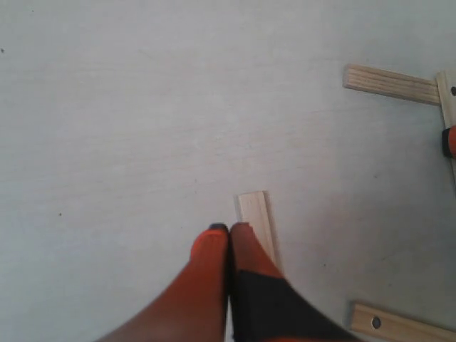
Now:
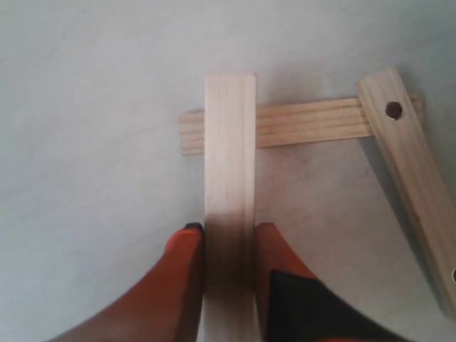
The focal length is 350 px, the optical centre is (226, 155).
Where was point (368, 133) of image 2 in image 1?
[438, 101]
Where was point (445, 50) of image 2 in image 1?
out of view
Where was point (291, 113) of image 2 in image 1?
[402, 77]
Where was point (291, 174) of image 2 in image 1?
[394, 110]
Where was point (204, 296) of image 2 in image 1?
on the gripper
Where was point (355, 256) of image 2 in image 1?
[417, 162]
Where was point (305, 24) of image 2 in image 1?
[415, 36]
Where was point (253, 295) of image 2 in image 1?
on the gripper
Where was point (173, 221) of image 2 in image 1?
[330, 112]
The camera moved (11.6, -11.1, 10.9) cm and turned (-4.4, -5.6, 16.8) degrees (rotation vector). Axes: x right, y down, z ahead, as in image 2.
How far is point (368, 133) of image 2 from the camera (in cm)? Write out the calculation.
Same point in image 1: (438, 101)
Lens distortion: small
Without the rotation = (438, 101) rotated by (4.4, 5.6, -16.8) degrees = (461, -1)
Parallax in y = -1 − 133 = -134 px
Pixels from centre = -1 − 155 = -156 px
Depth = (focal length × move down − pixels from centre × move ahead) / parallax = (350 × (-11.1) − (-156) × 10.9) / (-134) = (-3885 − (-1700.4)) / (-134) = -2184.6 / (-134) = 16.3 cm
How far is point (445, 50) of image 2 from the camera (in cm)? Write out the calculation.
Same point in image 1: out of view, so can't triangulate
Estimated depth ≈ 18.6 cm
